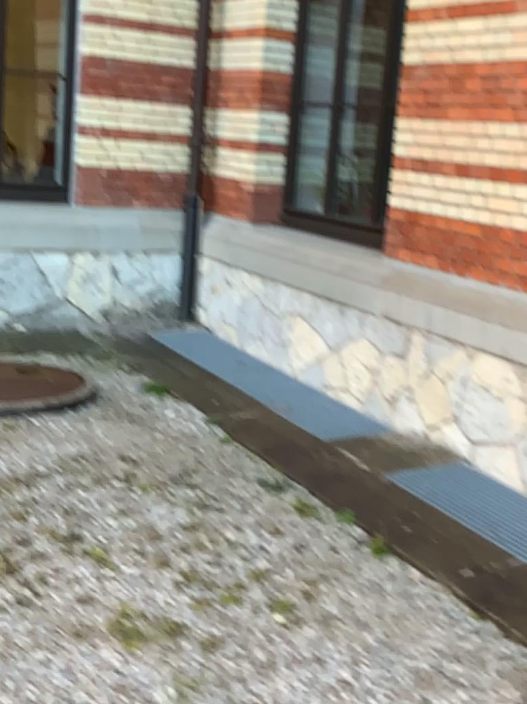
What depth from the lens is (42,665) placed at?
3155 millimetres

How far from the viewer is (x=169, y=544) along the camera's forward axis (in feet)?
13.4

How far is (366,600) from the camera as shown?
3.70 metres

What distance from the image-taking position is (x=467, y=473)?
16.2 ft

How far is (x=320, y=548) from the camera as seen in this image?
4113 mm

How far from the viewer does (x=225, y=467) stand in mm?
5025
